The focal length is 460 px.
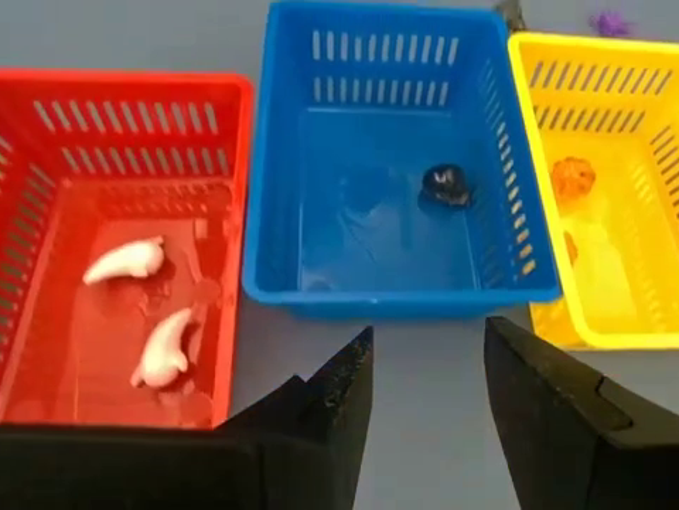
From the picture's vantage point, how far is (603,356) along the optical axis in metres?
0.203

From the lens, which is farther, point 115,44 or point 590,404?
point 115,44

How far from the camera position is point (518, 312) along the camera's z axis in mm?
209

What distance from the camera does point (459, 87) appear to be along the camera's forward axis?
24.9 centimetres

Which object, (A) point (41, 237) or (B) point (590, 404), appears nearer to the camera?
(B) point (590, 404)

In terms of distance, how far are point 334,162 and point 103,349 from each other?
0.454 ft

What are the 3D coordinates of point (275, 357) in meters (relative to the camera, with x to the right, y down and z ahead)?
(-0.027, 0.044, 0.200)

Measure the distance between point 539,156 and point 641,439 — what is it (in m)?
0.147

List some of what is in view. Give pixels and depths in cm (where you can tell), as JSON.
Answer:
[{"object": "blue basket", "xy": [386, 289]}, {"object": "red basket", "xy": [4, 169], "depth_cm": 20.3}]

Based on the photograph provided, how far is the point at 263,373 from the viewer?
0.197 meters

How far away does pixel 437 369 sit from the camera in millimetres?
199

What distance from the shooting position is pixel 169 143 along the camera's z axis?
0.220 metres

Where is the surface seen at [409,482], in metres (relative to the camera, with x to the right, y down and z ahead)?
(0.028, 0.090, 0.178)

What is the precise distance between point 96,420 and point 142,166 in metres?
0.116

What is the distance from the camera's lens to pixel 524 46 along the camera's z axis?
21.1 cm

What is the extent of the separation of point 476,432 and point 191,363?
122 millimetres

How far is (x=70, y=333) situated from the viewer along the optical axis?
201 millimetres

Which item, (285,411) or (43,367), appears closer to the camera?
(285,411)
